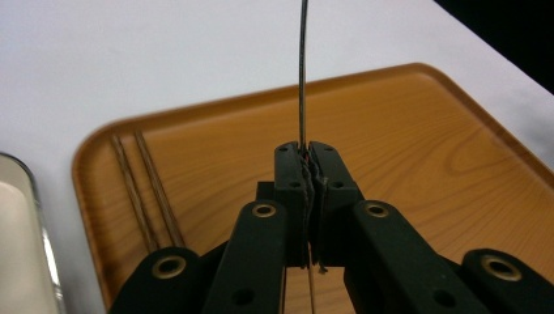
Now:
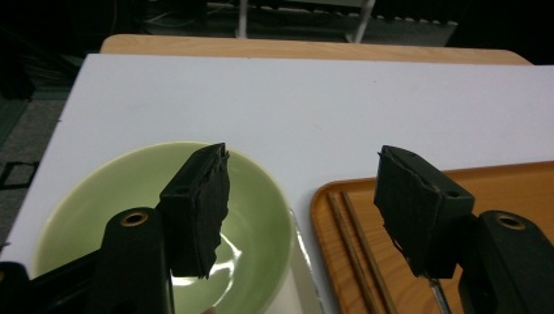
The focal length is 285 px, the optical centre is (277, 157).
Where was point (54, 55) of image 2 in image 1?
out of view
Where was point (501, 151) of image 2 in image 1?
[339, 63]
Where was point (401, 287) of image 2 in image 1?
[207, 238]
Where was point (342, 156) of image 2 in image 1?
[146, 88]
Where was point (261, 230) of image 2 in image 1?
out of view
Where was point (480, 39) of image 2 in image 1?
out of view
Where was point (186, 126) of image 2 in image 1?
out of view
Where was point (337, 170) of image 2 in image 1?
[135, 107]
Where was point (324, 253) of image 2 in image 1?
[86, 223]
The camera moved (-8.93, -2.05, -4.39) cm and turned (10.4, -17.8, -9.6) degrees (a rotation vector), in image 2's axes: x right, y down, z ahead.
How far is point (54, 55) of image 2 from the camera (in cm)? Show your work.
Same point in image 1: out of view, so can't triangulate
Estimated depth: about 107.1 cm
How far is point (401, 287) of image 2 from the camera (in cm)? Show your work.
Same point in image 1: (207, 238)
Lens distortion: small
With the camera's turn undone = (207, 238) rotated by (-10.4, 17.8, 9.6) degrees = (278, 288)
Parallax in x = 278 - 401 = -123 px
Pixels from centre = 278 - 277 = 1 px
Depth = (focal length * move right - pixels from centre * move ahead) / parallax = (285 * (-8.93) - 1 * (-4.39)) / (-123) = (-2545.05 - (-4.39)) / (-123) = -2540.66 / (-123) = 20.7 cm
